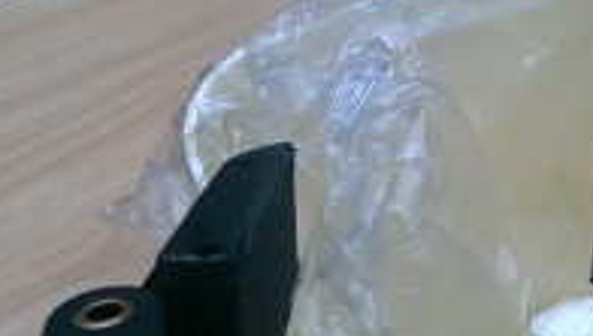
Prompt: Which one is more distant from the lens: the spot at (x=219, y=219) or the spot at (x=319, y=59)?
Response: the spot at (x=319, y=59)

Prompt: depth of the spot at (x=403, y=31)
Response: roughly 15.7 cm

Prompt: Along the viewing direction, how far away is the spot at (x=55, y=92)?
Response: roughly 33.8 cm

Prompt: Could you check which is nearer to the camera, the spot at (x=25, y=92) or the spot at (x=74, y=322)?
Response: the spot at (x=74, y=322)

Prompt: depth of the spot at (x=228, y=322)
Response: roughly 7.3 cm

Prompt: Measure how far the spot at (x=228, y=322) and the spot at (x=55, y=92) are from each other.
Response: roughly 29.1 cm

